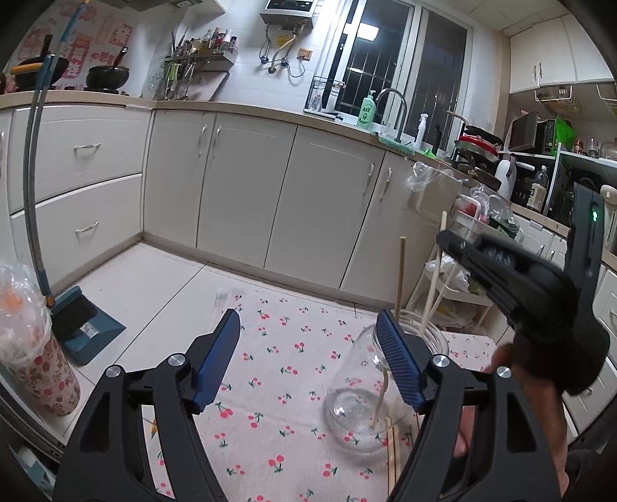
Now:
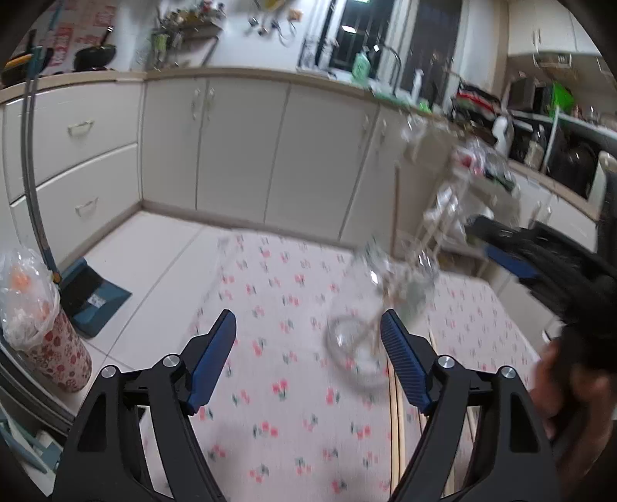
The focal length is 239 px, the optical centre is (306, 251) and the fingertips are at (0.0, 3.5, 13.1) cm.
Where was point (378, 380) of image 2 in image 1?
[377, 452]
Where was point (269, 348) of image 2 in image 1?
[265, 420]
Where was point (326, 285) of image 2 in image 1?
[327, 353]
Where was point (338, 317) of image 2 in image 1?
[338, 388]
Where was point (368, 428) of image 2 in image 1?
[364, 499]
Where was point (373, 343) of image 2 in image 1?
[373, 416]
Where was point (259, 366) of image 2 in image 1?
[254, 439]
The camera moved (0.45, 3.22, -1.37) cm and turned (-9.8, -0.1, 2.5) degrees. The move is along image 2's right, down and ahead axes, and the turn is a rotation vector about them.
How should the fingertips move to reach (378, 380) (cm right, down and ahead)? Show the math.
In image 1: (377, 452)
Lens distortion: too large to triangulate
Depth by eye ~ 20.5 cm
Right of the camera ~ 7.1 cm
Down from the camera ~ 12.8 cm
From the fingertips = (right, down, depth) - fingertips = (7.1, 12.8, 20.5) - (0.0, 3.5, 13.1) = (7.1, 9.3, 7.4) cm
Would closing now pinch that exact spot? no
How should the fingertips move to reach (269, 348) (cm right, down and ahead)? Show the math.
In image 1: (265, 420)
Lens distortion: too large to triangulate
Depth by eye ~ 21.3 cm
Right of the camera ~ -3.6 cm
Down from the camera ~ 9.2 cm
From the fingertips = (right, down, depth) - fingertips = (-3.6, 9.2, 21.3) - (0.0, 3.5, 13.1) = (-3.6, 5.7, 8.2) cm
Would closing now pinch that exact spot? no
